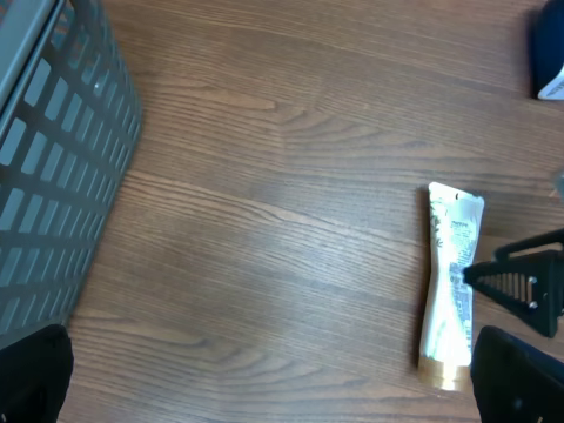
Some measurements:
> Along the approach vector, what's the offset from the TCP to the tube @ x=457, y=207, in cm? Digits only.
30.8
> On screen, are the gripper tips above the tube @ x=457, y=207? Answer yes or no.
No
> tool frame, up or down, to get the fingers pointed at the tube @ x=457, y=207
down
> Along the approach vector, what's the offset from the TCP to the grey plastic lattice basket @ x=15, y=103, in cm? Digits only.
12.3
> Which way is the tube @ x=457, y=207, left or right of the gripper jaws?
right
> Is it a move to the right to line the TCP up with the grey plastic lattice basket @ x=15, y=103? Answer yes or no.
No
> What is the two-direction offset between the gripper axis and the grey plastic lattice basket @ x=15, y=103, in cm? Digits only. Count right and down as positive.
(-12.6, -3.8)
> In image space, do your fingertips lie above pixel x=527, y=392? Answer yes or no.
Yes
